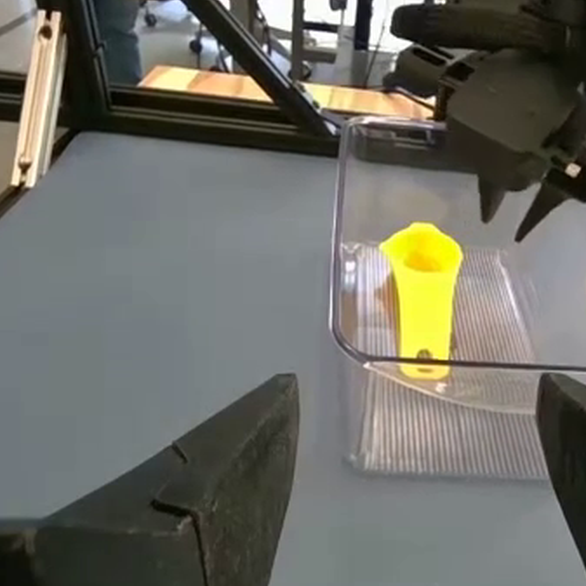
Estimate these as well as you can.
### Would a 700 millimeters advance of the TCP along its approach vector fall short of the yellow handle?
Options: No | Yes
No

